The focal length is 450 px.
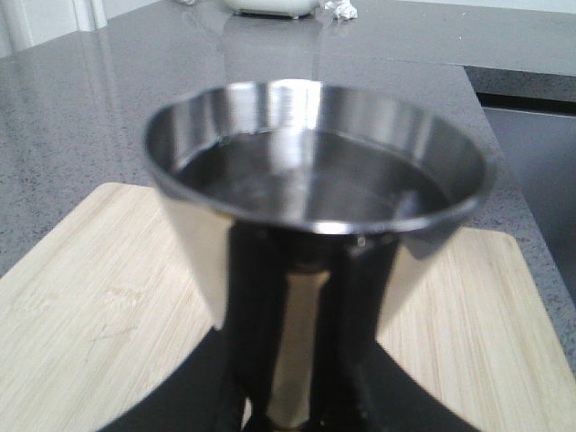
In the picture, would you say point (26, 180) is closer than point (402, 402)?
No

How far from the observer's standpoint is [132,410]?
64mm

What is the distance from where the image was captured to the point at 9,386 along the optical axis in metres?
0.186

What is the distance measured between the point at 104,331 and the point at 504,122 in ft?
2.192

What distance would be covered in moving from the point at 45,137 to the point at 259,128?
1.180 feet

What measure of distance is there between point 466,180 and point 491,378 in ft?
0.448

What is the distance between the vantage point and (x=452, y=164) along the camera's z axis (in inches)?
4.06

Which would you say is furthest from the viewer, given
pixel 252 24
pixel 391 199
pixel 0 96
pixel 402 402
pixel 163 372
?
pixel 252 24

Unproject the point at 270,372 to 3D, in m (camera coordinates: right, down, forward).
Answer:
(-0.003, 0.026, 0.078)

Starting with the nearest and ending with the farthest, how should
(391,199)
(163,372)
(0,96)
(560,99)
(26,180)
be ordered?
(391,199), (163,372), (26,180), (0,96), (560,99)

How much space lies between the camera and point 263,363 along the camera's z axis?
0.254 feet

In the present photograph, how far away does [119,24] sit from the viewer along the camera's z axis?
2.591 feet

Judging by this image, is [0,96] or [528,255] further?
[0,96]

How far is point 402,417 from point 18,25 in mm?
749

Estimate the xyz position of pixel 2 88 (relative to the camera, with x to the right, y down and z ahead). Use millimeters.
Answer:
(-323, -144, 508)

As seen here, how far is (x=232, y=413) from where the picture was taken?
66 millimetres

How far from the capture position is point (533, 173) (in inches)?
28.13

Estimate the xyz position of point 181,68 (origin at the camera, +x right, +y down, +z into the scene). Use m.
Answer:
(-0.143, -0.198, 0.599)

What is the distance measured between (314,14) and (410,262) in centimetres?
97.0

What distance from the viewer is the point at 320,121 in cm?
12.9

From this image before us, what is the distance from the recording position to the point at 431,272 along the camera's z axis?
25.3 cm

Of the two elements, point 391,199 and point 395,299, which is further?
point 391,199

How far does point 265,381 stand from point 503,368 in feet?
0.547
